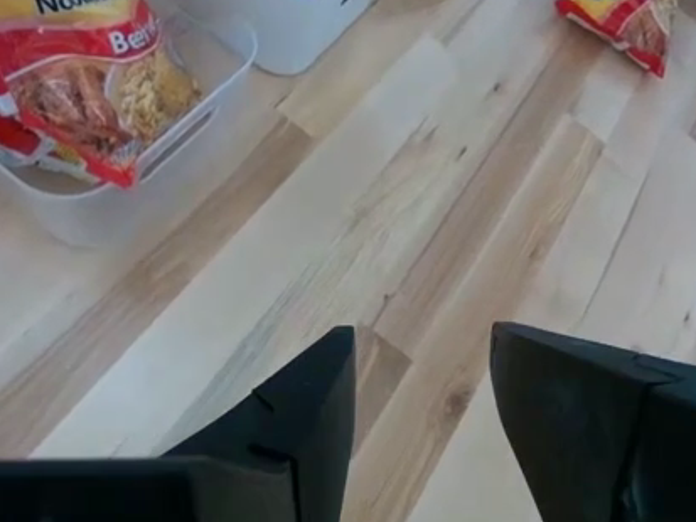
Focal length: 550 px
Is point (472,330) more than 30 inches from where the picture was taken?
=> No
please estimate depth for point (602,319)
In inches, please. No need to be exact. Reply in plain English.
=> About 15 inches from the camera.
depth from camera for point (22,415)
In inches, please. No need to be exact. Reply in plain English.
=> The camera is 10 inches from point (22,415).
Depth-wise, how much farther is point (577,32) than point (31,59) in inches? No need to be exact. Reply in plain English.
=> Looks like 11 inches.
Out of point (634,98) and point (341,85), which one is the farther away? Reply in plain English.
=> The more distant is point (634,98).
